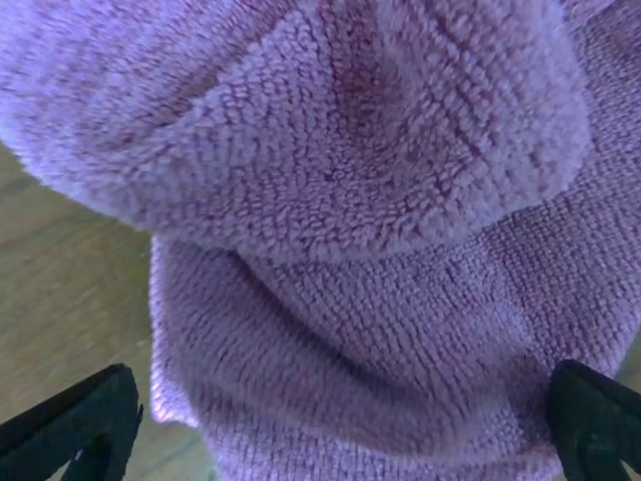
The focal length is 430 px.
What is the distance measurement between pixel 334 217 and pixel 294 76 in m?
0.030

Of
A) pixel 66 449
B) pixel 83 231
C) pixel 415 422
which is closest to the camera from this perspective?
pixel 66 449

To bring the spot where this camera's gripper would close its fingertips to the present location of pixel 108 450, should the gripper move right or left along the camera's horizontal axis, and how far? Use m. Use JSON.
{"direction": "left", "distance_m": 0.044}

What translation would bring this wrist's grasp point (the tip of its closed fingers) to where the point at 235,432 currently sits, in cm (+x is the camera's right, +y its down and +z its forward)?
(-2.3, 1.0, 0.5)

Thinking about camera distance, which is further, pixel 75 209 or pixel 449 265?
pixel 75 209

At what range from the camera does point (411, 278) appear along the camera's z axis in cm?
9.3

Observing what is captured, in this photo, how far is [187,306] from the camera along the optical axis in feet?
0.334

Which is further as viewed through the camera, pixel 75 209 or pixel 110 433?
pixel 75 209

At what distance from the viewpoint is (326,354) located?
0.096 metres

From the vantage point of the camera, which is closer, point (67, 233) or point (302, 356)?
point (302, 356)

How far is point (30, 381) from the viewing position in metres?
0.127

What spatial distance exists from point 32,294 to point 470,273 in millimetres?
121

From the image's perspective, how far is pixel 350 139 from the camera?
0.296 feet

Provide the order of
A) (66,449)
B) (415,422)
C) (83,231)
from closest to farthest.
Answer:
1. (66,449)
2. (415,422)
3. (83,231)

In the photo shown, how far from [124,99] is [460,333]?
88 mm

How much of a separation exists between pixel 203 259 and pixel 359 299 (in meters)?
0.037

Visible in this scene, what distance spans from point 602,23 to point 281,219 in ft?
0.277

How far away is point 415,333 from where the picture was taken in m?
0.092

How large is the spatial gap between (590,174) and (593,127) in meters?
0.010

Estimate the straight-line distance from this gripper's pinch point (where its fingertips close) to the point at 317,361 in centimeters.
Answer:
0.9

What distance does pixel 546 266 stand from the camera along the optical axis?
95 mm

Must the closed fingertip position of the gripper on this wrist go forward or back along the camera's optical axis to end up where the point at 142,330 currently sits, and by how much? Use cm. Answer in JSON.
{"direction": "forward", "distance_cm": 2.6}

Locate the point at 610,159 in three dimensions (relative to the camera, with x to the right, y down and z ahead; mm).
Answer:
(64, -18, 93)

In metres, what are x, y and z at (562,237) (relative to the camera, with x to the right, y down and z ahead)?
(0.054, -0.001, 0.094)

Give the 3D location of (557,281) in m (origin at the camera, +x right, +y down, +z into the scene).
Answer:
(0.053, 0.009, 0.094)

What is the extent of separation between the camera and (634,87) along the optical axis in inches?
3.68

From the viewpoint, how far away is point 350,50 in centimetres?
8.9
